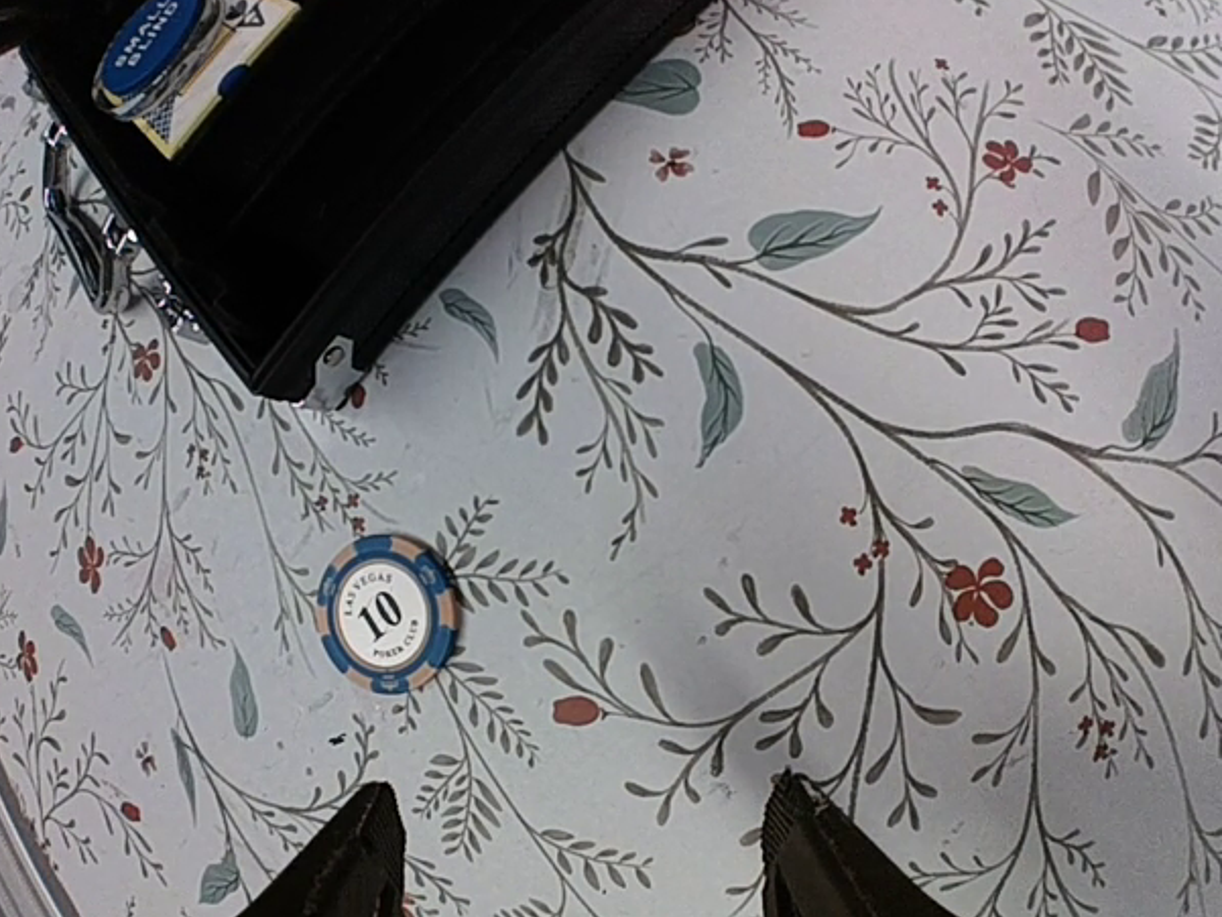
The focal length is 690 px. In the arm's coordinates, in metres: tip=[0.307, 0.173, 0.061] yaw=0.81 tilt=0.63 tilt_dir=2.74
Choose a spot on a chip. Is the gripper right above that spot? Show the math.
Chip: pixel (389, 602)
Where the gripper would land: (645, 730)
Gap right in the picture: about -0.062 m
Gap up in the picture: about 0.029 m
Picture right, in the arm's axes = (cos(yaw), sin(yaw)) = (cos(0.81), sin(0.81)) = (0.689, 0.724)
Picture up, in the arm's axes = (-sin(yaw), cos(yaw)) = (-0.724, 0.689)
Move = gap right * picture right + gap up * picture up = -0.062 * (0.689, 0.724) + 0.029 * (-0.724, 0.689) = (-0.064, -0.025) m
New position = tip + move = (0.307, 0.173) + (-0.064, -0.025) = (0.243, 0.148) m
Length of the move = sqrt((-0.064)^2 + (-0.025)^2) = 0.069 m
Lined up (within 0.02 m)? 0.069 >= 0.02, so no
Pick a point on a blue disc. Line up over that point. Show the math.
Blue disc: pixel (153, 37)
Where the gripper would land: (645, 730)
Gap right in the picture: about -0.151 m
Gap up in the picture: about 0.211 m
Picture right, in the arm's axes = (cos(yaw), sin(yaw)) = (cos(0.81), sin(0.81)) = (0.689, 0.724)
Picture up, in the arm's axes = (-sin(yaw), cos(yaw)) = (-0.724, 0.689)
Move = gap right * picture right + gap up * picture up = -0.151 * (0.689, 0.724) + 0.211 * (-0.724, 0.689) = (-0.257, 0.036) m
New position = tip + move = (0.307, 0.173) + (-0.257, 0.036) = (0.050, 0.209) m
Length of the move = sqrt((-0.257)^2 + 0.036^2) = 0.260 m
Lined up before the move (within 0.02 m)? 0.260 >= 0.02, so no
